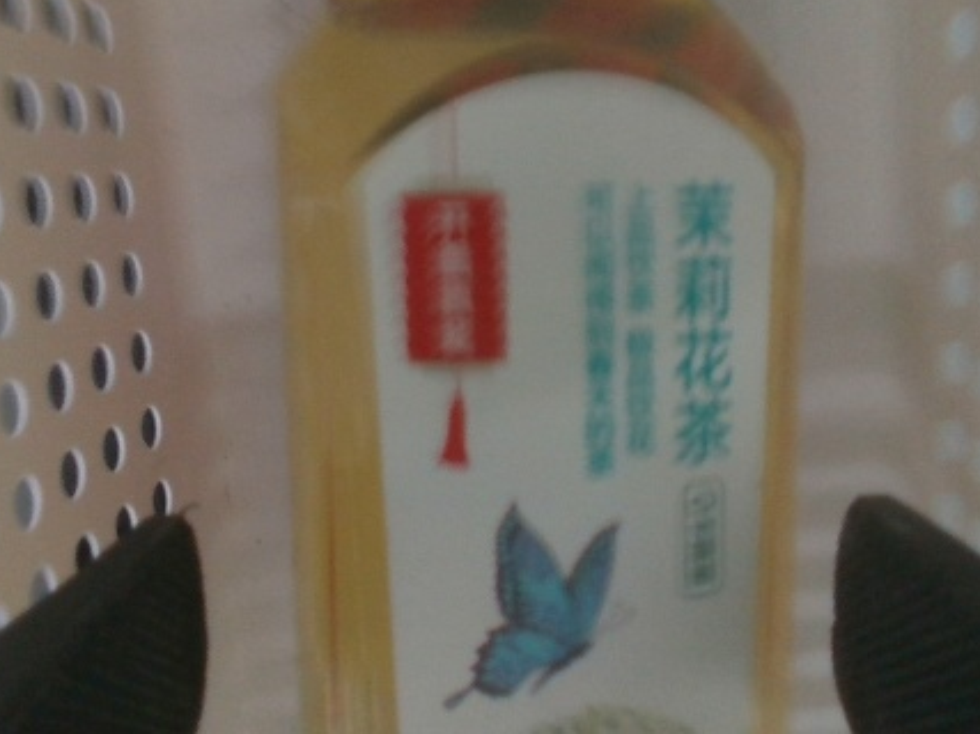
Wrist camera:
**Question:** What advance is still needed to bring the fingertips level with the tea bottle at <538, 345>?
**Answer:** 2.9 cm

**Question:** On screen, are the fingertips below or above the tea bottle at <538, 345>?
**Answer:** below

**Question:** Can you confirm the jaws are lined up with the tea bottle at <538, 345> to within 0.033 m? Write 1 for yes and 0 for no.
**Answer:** 1

